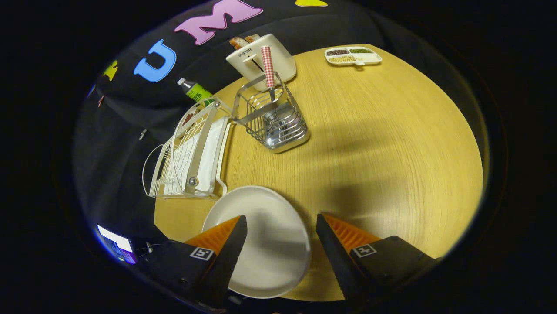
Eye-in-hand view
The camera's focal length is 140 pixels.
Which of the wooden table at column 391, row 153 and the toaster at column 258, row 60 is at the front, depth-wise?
The wooden table.

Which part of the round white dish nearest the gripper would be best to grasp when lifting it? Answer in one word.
Rim

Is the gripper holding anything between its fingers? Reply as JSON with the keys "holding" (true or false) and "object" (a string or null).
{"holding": false, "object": null}

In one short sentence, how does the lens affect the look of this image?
The wide fisheye lens bends the scene and leaves the corners black.

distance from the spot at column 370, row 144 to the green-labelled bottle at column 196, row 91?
About 514 mm.

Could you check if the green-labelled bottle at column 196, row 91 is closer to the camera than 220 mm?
No.

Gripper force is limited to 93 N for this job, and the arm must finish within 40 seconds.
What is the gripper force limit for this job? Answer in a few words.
93 N

